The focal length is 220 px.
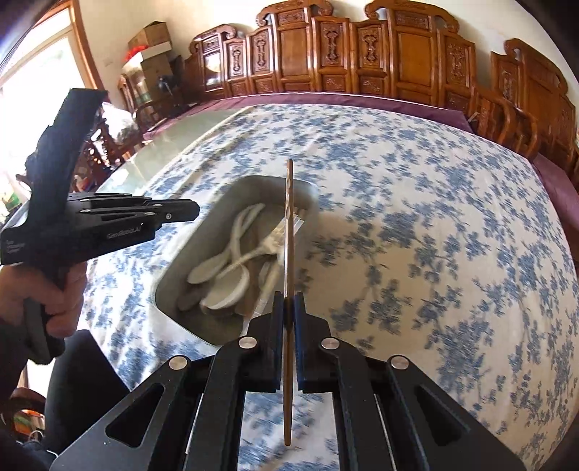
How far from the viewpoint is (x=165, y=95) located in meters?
1.327

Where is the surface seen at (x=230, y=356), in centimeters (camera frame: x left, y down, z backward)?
(2.0, 3.9, -7.0)

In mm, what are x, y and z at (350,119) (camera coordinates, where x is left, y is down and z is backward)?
(-162, -325, -496)

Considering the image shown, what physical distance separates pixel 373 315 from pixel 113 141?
1.806m

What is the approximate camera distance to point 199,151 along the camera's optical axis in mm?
517

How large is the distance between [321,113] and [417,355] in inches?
23.71

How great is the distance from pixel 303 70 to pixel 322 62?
13.3 cm

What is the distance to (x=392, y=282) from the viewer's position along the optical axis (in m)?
0.223

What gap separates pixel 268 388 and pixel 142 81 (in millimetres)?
2150

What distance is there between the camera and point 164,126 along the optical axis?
1.220 m

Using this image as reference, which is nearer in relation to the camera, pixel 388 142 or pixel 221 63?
pixel 388 142

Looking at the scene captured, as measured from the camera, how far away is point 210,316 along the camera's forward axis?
0.235 m

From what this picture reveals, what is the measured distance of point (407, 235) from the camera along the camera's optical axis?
256 millimetres

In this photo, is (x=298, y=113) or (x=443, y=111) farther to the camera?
(x=443, y=111)

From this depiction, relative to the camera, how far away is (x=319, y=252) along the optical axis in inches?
10.39

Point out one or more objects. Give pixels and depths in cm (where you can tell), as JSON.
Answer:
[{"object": "brown wooden chopstick", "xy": [288, 232]}, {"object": "tray", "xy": [174, 279], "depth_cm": 22.6}]

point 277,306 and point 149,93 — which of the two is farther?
point 149,93

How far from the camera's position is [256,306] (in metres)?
0.215
